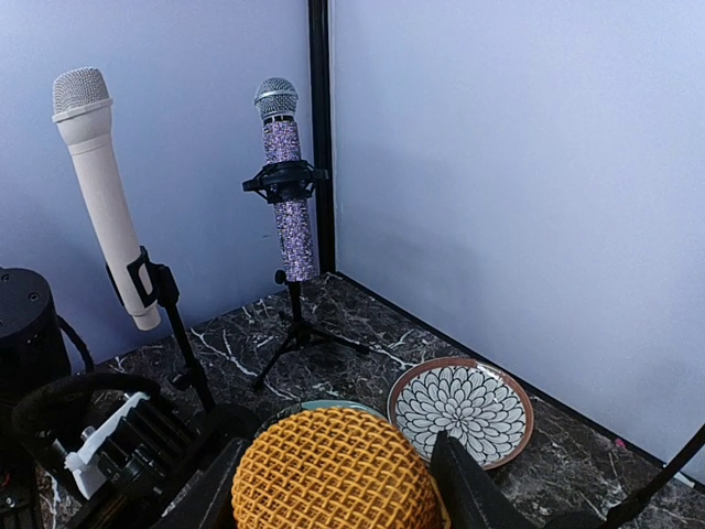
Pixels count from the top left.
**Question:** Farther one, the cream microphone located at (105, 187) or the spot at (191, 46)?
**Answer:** the spot at (191, 46)

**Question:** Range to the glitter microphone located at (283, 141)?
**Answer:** approx. 15.7 inches

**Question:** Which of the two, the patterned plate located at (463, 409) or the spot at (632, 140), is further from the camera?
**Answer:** the patterned plate located at (463, 409)

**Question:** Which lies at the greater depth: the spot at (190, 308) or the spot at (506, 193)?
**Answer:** the spot at (190, 308)

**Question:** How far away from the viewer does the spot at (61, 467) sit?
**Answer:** approx. 5.7 inches

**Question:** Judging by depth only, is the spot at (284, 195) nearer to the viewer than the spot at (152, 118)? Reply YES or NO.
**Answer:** YES

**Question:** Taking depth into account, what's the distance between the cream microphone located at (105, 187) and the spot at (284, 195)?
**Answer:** approx. 7.8 inches

